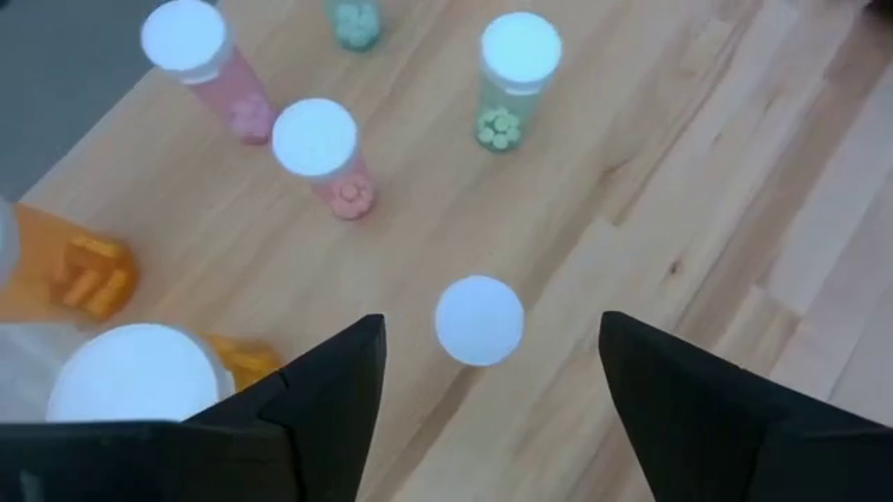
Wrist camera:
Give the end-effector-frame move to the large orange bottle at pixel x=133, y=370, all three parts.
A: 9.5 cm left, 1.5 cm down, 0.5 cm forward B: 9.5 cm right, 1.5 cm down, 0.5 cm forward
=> A
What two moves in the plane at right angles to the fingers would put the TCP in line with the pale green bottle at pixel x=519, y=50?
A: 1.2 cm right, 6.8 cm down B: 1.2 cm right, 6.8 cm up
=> B
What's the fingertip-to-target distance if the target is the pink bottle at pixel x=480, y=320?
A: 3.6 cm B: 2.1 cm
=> B
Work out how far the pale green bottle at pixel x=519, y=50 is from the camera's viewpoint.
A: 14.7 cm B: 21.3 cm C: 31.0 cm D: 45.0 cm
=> A
